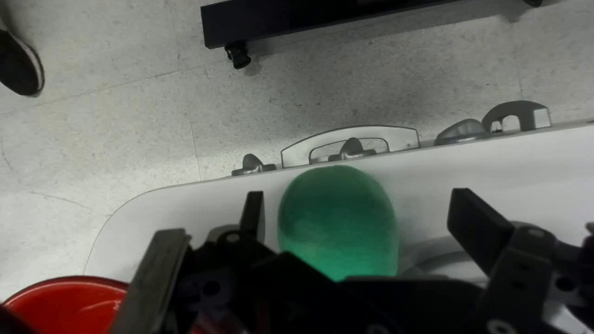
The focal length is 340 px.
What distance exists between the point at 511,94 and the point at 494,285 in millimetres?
611

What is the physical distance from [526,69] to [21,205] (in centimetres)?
107.9

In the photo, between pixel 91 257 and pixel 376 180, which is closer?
pixel 376 180

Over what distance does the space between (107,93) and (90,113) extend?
5.9 cm

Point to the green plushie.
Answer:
(338, 218)

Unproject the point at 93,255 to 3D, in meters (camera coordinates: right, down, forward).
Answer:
(-0.149, 0.064, 0.249)

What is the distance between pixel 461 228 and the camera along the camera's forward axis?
0.15 meters

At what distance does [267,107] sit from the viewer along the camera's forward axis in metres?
0.67

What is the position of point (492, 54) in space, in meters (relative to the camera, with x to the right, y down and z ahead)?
(0.334, -0.196, 0.584)

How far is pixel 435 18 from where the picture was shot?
1.964 feet

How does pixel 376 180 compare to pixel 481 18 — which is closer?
pixel 376 180

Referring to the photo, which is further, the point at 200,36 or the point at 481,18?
the point at 200,36

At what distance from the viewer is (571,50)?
559 millimetres

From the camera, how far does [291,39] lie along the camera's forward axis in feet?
2.13

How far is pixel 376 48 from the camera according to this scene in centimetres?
62.3

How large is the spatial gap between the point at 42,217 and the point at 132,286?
34.64 inches

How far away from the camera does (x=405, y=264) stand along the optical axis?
0.693 feet

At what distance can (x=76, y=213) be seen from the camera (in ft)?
2.51
